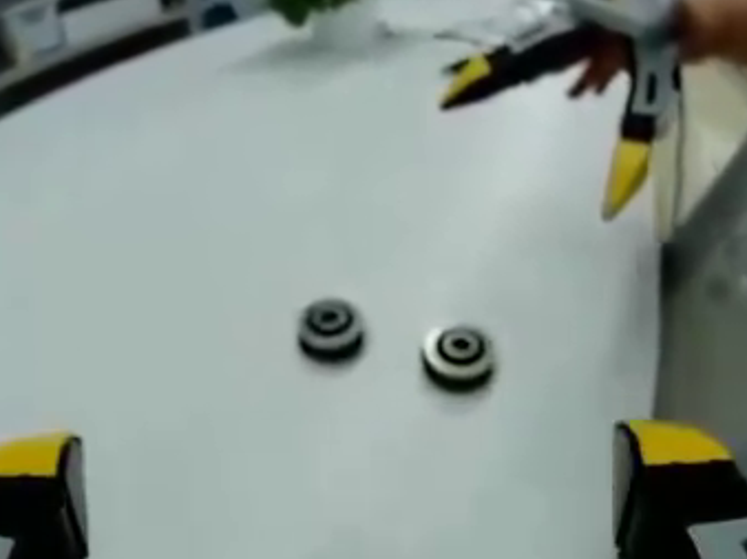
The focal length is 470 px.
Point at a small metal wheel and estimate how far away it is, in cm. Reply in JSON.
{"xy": [332, 328], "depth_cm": 28.1}
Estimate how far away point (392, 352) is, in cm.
28.7
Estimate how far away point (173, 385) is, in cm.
27.2
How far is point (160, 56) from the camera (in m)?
1.104
